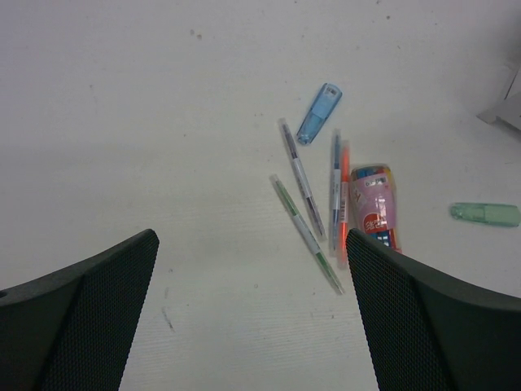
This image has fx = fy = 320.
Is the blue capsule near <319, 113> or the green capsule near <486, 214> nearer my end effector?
blue capsule
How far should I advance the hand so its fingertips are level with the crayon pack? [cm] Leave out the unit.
13.8
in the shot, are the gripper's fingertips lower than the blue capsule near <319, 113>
yes
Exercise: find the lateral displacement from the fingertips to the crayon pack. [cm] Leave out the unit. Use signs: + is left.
-12.3
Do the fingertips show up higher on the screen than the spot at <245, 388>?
yes
